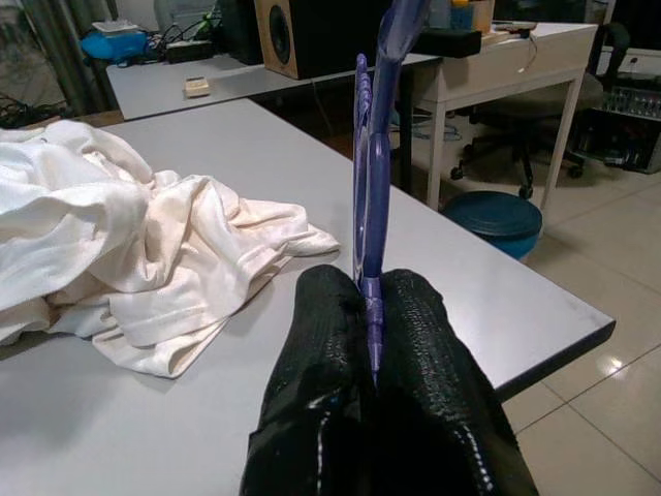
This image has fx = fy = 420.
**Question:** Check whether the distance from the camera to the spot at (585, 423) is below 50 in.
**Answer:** Yes

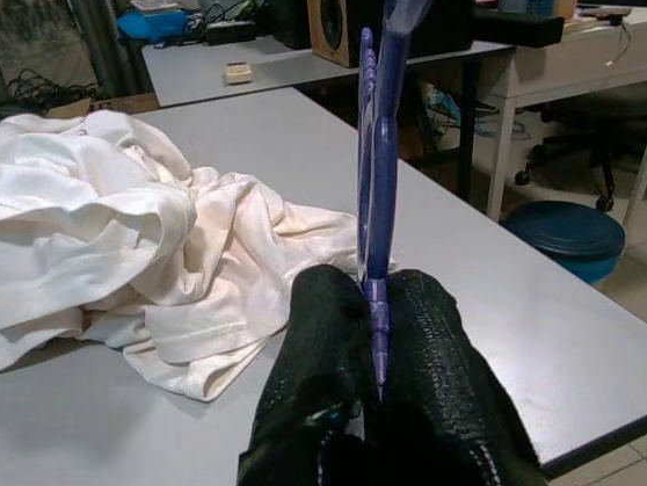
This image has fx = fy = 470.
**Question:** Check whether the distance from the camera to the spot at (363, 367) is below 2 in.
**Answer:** No

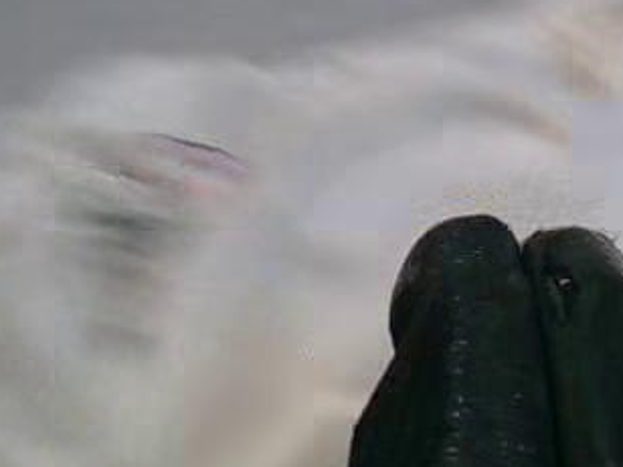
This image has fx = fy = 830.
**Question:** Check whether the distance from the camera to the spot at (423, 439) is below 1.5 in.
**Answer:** No

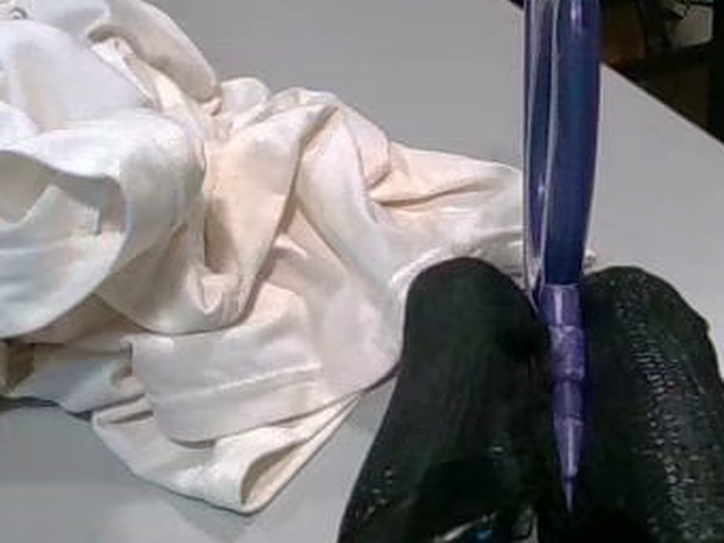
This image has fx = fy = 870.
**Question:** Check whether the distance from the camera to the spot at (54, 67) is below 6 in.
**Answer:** No

